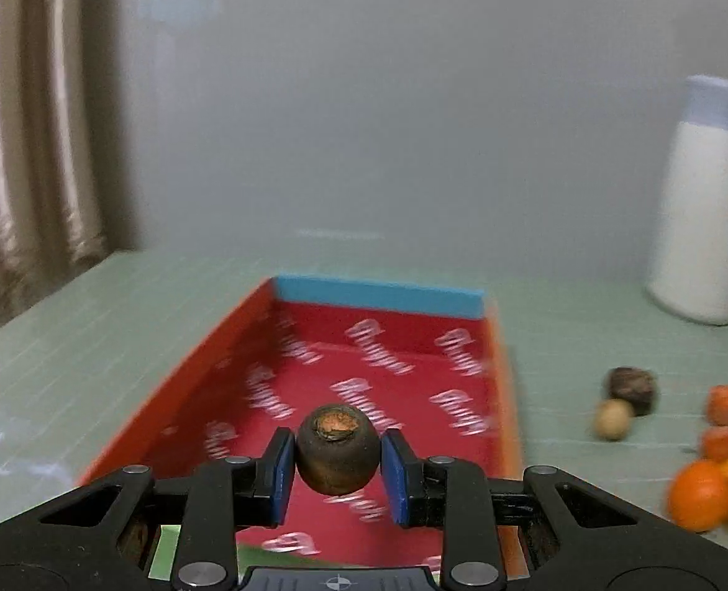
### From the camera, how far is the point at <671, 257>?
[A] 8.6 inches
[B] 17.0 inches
[B] 17.0 inches

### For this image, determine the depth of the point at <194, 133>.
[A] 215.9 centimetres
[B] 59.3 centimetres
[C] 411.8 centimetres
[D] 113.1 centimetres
[B] 59.3 centimetres

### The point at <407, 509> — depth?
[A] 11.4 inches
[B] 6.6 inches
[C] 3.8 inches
[C] 3.8 inches

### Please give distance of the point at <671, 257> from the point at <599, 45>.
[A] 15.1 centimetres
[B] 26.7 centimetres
[B] 26.7 centimetres

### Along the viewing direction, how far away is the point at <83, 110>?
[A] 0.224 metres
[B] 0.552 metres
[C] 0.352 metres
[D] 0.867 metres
[B] 0.552 metres

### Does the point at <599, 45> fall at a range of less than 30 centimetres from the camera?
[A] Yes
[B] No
[B] No

